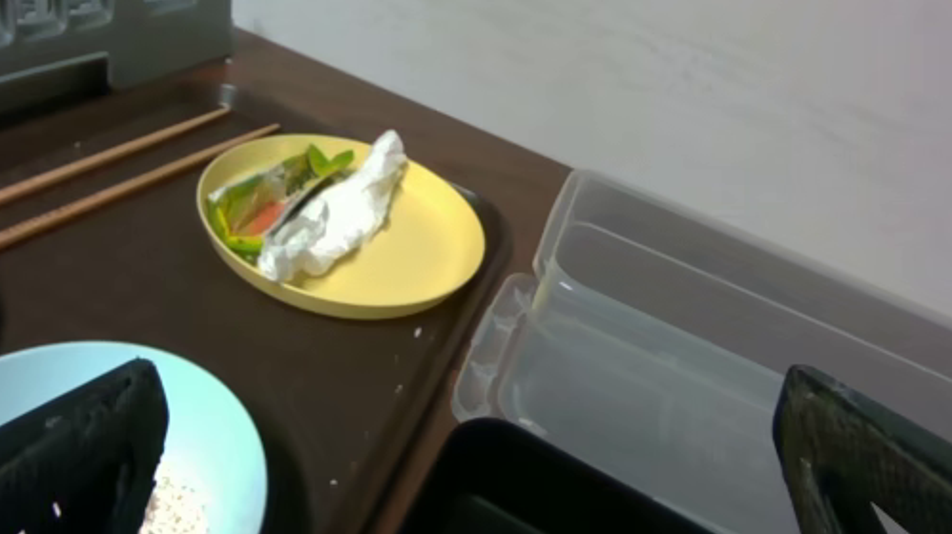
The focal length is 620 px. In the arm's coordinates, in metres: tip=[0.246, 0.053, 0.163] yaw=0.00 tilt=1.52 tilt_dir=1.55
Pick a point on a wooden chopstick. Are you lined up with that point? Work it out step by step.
Wooden chopstick: pixel (58, 216)
Spot straight below the gripper: below the image
Gap right in the image ≈ -0.191 m
Gap up in the image ≈ 0.224 m
Image right, in the arm's axes = (cos(yaw), sin(yaw)) = (cos(0.00), sin(0.00)) = (1.000, 0.000)
Image up, in the arm's axes = (-sin(yaw), cos(yaw)) = (0.000, 1.000)
Move = gap right × image right + gap up × image up = -0.191 × (1.000, 0.000) + 0.224 × (0.000, 1.000) = (-0.191, 0.224) m
New position = tip + move = (0.246, 0.053) + (-0.191, 0.224) = (0.055, 0.277) m
Length of the move = √((-0.191)² + 0.224²) = 0.294 m
Lined up (within 0.02 m)? 0.294 ≥ 0.02, so no
